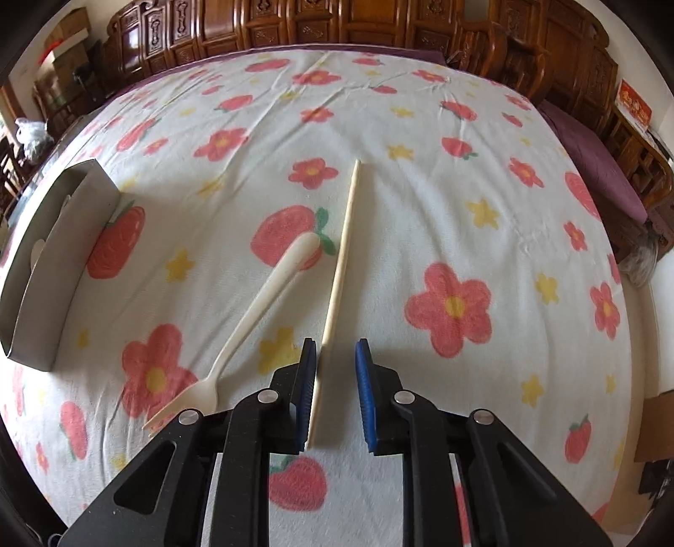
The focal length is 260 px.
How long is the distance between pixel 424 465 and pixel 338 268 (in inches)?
4.48

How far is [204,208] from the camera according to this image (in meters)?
0.173

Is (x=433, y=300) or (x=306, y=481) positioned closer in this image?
(x=306, y=481)

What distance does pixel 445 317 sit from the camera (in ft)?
0.446

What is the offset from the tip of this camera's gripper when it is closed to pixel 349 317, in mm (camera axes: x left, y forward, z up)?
(-6, 8, 18)

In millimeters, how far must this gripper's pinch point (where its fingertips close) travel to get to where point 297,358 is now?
21

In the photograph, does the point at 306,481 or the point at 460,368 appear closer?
the point at 306,481

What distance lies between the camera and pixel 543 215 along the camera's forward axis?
0.170 meters

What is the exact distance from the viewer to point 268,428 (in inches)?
2.66

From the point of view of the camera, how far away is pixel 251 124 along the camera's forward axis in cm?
22.1

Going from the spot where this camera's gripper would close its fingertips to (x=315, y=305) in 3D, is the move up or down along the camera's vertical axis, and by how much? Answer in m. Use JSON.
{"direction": "up", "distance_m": 0.025}

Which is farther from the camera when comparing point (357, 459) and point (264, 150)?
point (264, 150)

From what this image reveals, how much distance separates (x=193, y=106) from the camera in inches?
10.35

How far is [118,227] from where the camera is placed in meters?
0.172

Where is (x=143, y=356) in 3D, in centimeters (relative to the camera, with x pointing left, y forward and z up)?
(12.2, 12.6, -4.6)

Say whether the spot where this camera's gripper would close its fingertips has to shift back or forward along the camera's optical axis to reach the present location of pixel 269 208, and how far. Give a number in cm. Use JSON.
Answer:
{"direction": "forward", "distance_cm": 4.0}

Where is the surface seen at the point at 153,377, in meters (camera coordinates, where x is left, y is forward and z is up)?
(0.110, 0.121, -0.056)

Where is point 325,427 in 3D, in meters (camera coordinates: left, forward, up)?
(0.005, 0.114, -0.071)

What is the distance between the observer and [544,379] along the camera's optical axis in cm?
11.6

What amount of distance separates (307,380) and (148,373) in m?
0.111

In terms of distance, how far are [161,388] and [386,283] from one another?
5.83 inches

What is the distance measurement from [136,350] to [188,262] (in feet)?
0.231

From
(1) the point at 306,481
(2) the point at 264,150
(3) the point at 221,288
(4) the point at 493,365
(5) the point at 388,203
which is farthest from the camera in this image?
(2) the point at 264,150

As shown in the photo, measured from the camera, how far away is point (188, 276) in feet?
0.489

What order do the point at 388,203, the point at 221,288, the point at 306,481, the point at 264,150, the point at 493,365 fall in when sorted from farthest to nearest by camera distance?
the point at 264,150, the point at 388,203, the point at 221,288, the point at 493,365, the point at 306,481

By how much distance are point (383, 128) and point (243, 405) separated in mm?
243

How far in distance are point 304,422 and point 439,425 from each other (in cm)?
4.2
